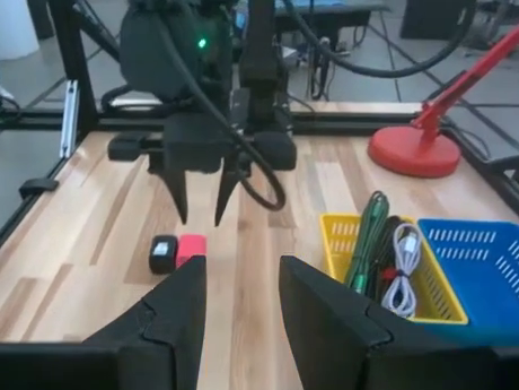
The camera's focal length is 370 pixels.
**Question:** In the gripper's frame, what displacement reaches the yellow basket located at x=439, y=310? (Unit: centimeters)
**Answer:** 21.4 to the right / 16.4 down / 20.2 forward

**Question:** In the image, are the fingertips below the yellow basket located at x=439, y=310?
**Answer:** no

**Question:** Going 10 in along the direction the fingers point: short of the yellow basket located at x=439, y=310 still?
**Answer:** no

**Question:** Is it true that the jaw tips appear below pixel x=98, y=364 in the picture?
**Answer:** no

